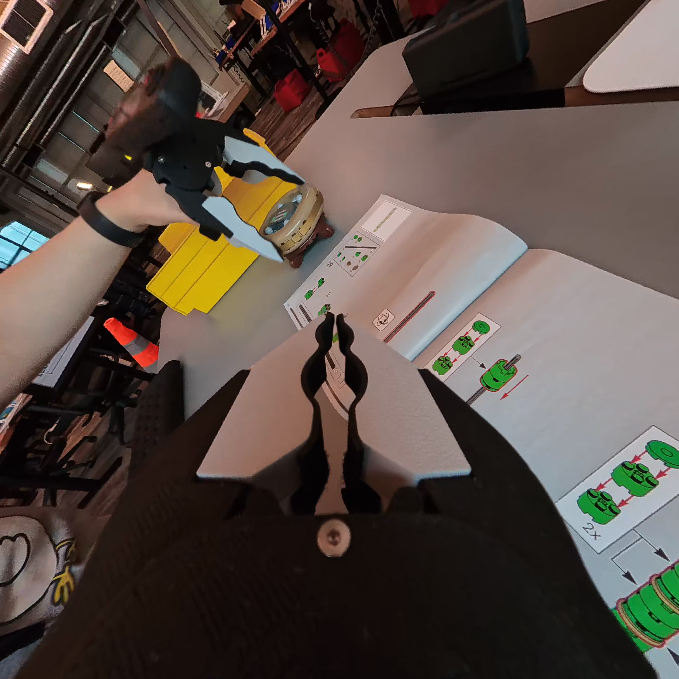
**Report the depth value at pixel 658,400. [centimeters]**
12.5cm, roughly.

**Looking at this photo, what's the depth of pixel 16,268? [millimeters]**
The depth is 327mm.

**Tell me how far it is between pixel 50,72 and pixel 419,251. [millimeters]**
roughly 7314mm

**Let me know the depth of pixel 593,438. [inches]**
Pixel 593,438 sits about 5.2in away.

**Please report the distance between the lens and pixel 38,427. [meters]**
Its depth is about 2.062m.

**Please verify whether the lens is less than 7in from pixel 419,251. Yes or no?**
No.

